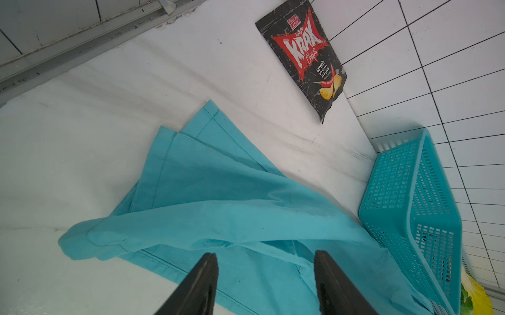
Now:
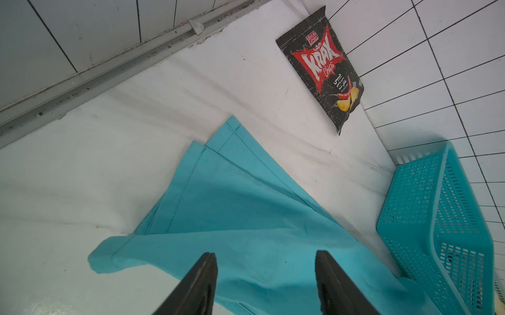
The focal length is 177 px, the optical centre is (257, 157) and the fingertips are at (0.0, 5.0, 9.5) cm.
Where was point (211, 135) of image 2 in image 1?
[186, 122]
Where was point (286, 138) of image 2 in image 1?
[268, 127]
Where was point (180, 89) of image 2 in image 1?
[149, 74]
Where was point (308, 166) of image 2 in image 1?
[291, 155]
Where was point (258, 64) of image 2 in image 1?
[236, 48]
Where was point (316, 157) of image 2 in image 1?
[299, 147]
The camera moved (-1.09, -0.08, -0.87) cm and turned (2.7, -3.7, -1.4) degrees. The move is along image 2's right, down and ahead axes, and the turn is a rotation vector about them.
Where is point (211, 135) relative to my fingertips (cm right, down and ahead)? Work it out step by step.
Same point in image 1: (186, 122)
Lens distortion: small
With the camera's turn undone = (186, 122) rotated by (-2.7, 3.7, 1.4) degrees = (200, 130)
Parallax in x = 200 - 211 = -11 px
Pixels from centre = 200 - 257 = -57 px
Depth = (focal length * move right - pixels from centre * move ahead) / parallax = (177 * (-1.09) - (-57) * (-0.87)) / (-11) = (-192.93 - 49.59) / (-11) = -242.52 / (-11) = 22.0 cm
Right of the camera ≈ -5.8 cm
Down from the camera ≈ -2.5 cm
Offset = (right, down, depth) - fingertips = (-5.8, -2.5, 22.0) - (0.0, 5.0, 9.5) = (-5.8, -7.5, 12.5) cm
Between the fingers? no
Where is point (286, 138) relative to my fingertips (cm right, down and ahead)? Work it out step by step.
Same point in image 1: (268, 127)
Lens distortion: small
With the camera's turn undone = (268, 127) rotated by (-2.7, 3.7, 1.4) degrees = (280, 136)
Parallax in x = 280 - 286 = -6 px, too small to triangulate
Depth by eye ≈ 29.5 cm
Right of the camera ≈ 4.8 cm
Down from the camera ≈ -2.9 cm
Offset = (right, down, depth) - fingertips = (4.8, -2.9, 29.5) - (0.0, 5.0, 9.5) = (4.8, -7.9, 20.0) cm
Between the fingers? no
